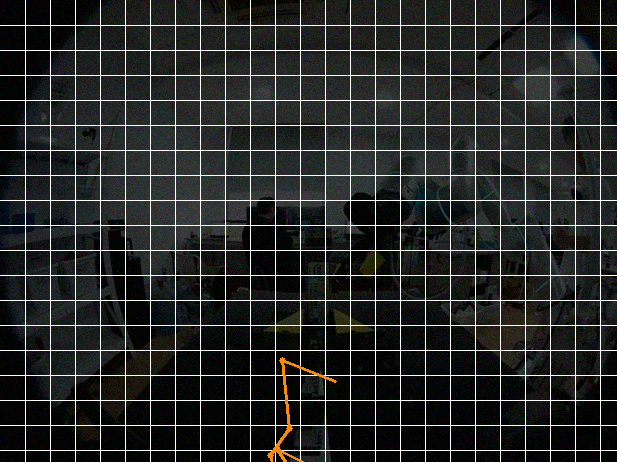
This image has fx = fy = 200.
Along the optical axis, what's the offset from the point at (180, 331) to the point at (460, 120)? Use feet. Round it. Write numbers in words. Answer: Two feet.
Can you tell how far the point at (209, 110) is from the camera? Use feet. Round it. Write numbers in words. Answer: Seven feet.
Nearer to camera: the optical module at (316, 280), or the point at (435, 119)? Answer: The optical module at (316, 280).
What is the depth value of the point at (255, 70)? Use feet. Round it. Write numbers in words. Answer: Five feet.
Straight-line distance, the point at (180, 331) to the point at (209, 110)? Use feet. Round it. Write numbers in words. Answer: Nine feet.
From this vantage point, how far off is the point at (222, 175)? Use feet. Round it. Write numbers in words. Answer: Ten feet.
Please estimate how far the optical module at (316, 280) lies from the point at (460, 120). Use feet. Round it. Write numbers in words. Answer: Eleven feet.
